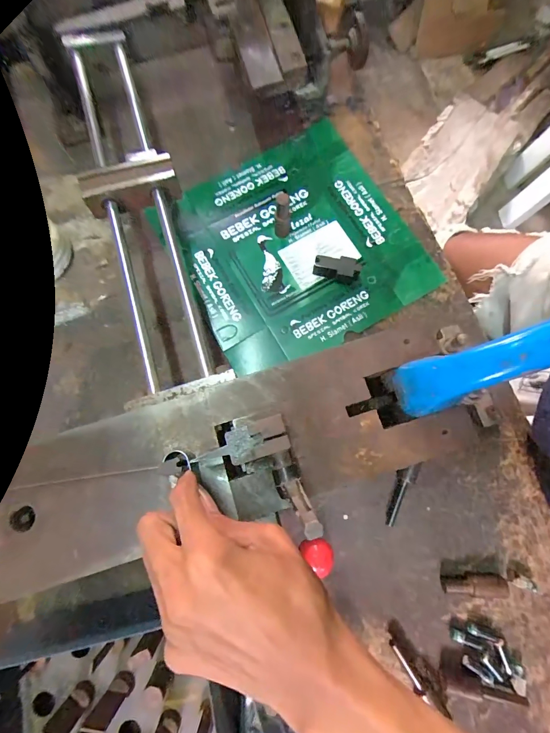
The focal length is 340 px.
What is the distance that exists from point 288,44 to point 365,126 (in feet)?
0.499

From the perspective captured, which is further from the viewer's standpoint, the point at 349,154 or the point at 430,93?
the point at 430,93

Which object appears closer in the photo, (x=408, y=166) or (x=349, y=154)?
(x=349, y=154)

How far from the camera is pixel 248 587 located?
0.170 meters

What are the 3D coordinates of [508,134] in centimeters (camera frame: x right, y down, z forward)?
(88.4, -87.7, 128.4)

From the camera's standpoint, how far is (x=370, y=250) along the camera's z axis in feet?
1.451

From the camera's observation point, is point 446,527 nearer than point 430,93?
Yes

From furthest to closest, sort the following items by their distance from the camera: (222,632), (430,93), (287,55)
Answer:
(430,93) → (287,55) → (222,632)

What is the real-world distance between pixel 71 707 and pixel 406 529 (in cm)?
34.7

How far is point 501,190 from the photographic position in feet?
4.333

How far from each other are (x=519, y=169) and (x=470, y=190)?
0.252m

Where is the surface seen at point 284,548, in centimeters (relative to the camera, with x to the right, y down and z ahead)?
(0.6, 10.9, 20.3)

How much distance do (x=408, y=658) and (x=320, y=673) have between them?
25.8cm

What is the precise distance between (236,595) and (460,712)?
1.136 ft

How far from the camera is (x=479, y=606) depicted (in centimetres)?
35.2

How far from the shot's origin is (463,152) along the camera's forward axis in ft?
4.084

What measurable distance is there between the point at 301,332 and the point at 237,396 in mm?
166

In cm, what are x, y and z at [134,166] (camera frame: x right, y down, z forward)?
(-14.3, -20.4, 34.7)

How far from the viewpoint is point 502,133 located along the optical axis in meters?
1.281

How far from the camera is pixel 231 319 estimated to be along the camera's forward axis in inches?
16.64

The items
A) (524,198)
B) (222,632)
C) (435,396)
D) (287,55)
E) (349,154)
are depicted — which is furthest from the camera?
(524,198)

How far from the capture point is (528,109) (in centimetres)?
133.8

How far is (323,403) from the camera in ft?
0.923
